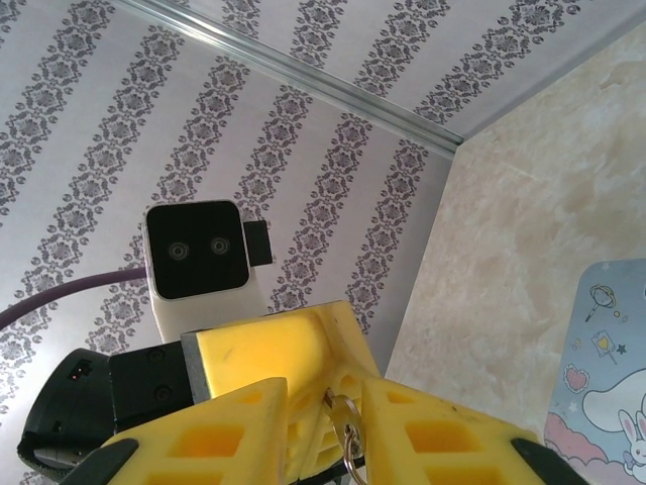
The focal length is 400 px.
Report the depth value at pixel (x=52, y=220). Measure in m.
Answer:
0.684
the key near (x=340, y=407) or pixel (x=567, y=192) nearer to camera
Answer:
key near (x=340, y=407)
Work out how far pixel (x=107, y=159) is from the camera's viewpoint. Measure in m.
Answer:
0.713
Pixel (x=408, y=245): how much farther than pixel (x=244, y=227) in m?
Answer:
0.619
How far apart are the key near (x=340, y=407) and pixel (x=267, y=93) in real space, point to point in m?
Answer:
0.779
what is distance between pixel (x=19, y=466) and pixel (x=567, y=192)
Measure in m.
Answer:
0.891
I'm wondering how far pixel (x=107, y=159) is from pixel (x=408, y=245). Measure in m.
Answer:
0.593
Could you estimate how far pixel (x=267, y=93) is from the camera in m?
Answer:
0.787
